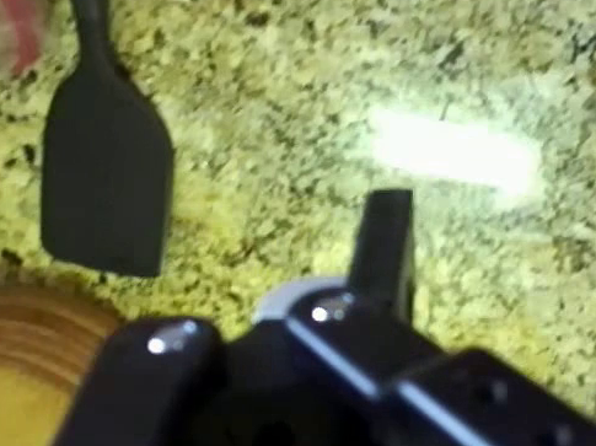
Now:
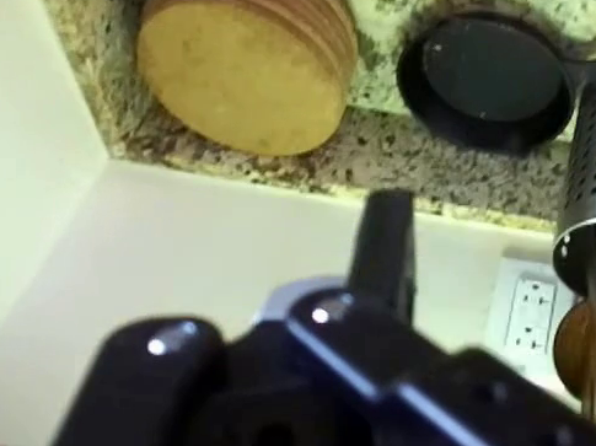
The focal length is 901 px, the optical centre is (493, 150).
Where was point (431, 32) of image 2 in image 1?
hidden
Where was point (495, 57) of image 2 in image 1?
hidden
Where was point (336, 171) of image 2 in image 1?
out of view
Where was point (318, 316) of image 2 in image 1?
on the gripper
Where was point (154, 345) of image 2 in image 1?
on the gripper
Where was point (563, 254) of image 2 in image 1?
out of view
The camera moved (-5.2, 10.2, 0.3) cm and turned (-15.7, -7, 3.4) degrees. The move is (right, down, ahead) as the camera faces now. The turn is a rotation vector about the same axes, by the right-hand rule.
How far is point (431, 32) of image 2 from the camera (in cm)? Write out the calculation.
Same point in image 1: hidden, so can't triangulate
Depth ≈ 77.1 cm
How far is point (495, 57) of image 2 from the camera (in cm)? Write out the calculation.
Same point in image 1: hidden, so can't triangulate
Depth ≈ 77.1 cm
